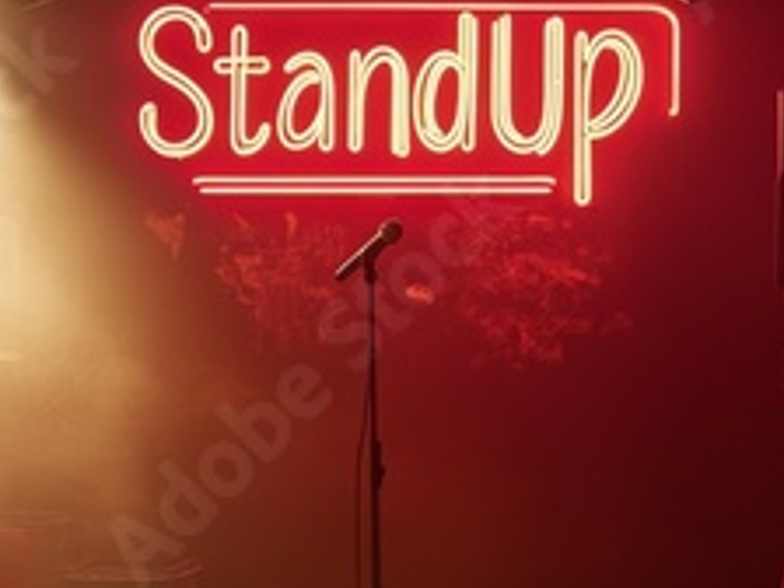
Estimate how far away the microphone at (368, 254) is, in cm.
694.9
